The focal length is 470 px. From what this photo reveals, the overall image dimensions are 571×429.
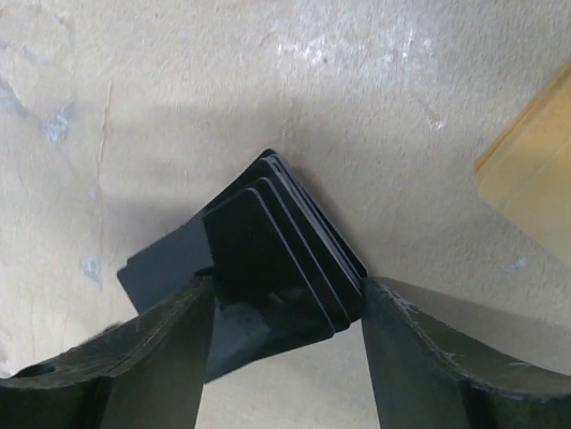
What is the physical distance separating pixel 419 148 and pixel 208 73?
76mm

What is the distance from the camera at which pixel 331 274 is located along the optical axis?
0.467 ft

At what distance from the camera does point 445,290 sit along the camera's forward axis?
0.139 meters

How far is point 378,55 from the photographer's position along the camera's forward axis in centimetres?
12.8

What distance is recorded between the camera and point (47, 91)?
20.5 centimetres

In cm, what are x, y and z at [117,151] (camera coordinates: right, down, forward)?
(-7.0, -2.6, 19.4)

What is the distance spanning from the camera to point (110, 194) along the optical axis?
0.671 ft

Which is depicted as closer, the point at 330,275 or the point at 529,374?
the point at 529,374

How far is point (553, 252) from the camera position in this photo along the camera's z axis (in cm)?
10.8

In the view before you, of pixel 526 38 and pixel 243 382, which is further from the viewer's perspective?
pixel 243 382

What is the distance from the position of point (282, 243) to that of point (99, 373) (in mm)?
82

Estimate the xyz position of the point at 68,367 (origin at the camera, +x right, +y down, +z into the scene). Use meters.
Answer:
(-0.035, 0.024, 0.075)

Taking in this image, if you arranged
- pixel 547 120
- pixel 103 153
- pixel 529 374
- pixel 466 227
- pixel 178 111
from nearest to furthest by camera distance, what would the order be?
1. pixel 529 374
2. pixel 547 120
3. pixel 466 227
4. pixel 178 111
5. pixel 103 153

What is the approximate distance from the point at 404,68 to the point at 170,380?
9.7 cm

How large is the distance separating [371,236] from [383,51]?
0.055m

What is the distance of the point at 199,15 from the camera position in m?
0.153

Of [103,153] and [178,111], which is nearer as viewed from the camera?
[178,111]

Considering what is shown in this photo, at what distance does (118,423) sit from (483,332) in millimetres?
111

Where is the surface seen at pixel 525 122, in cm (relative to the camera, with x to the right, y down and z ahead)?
(5.6, -2.2, 10.7)

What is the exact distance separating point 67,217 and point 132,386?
17.8 centimetres

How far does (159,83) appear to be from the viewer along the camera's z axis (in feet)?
0.561

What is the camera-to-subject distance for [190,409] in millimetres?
111

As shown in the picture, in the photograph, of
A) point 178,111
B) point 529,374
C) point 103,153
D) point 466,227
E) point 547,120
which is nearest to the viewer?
point 529,374
